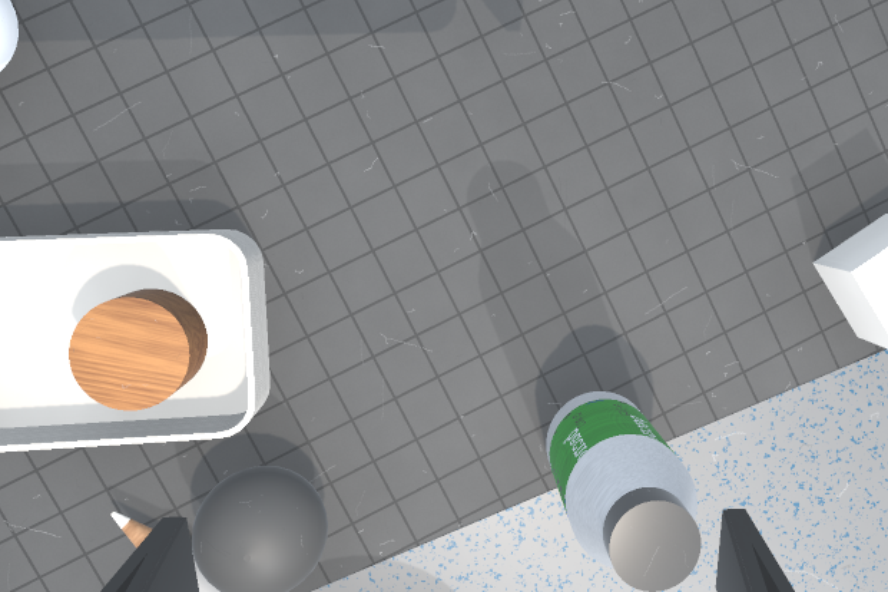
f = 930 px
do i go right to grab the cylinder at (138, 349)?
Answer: No
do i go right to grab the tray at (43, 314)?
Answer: No
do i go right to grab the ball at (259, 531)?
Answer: No
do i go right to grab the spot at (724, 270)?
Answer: Yes
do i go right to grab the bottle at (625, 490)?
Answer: Yes
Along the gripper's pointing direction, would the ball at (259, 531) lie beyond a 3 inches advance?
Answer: Yes
